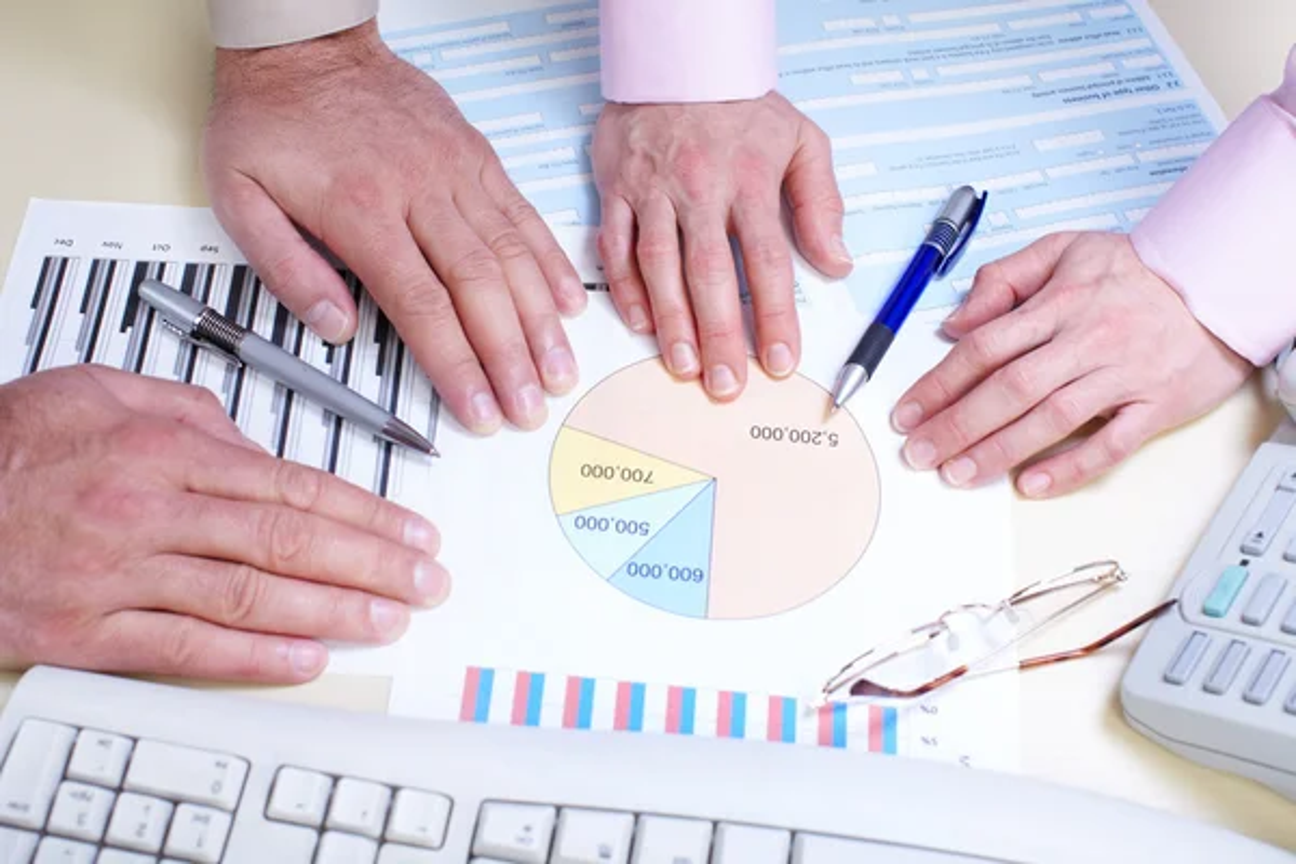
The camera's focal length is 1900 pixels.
Is it the case that the pen clip at [962, 236] lies farther from the camera than the keyboard key at [186, 774]?

yep

How far away does the blue pen at [912, 288] sit from the point where this was shot?

roughly 78.8 cm

If I'm looking through this camera, how far away is the point at [76, 417]?

roughly 70.5 cm

How distant is the keyboard key at [186, 774] from the blue pen at [912, 288]?

roughly 35.3 cm

Between the point at [707, 219] and the eyeglasses, what's closest to the camera?

the eyeglasses

In this picture, how far from the camera is the silver ballpoint pen at [275, 363]?

roughly 75.1 cm

